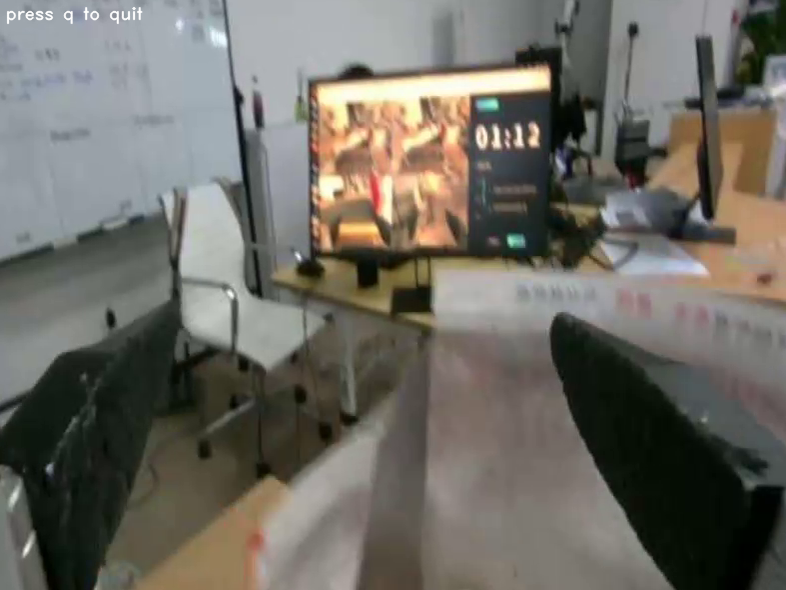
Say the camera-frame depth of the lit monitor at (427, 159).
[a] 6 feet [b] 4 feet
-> b
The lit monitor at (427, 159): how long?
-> 2 feet.
